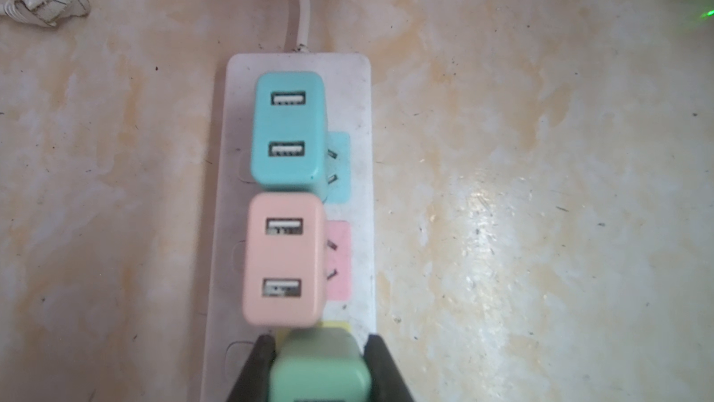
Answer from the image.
Question: Does the white power strip at [344, 70] miss out on being the less distant of it and the teal charger at [291, 123] from the lens?
A. no
B. yes
Answer: B. yes

Question: With y measured upward from the image's bottom edge, which of the white power strip at [344, 70] or the pink charger at [285, 236] comes first when sorting by y ascending?
A. the white power strip
B. the pink charger
Answer: B. the pink charger

Question: Turn the image upside down: which of the white power strip at [344, 70] or the pink charger at [285, 236] would now appear lower?
A. the white power strip
B. the pink charger
Answer: A. the white power strip

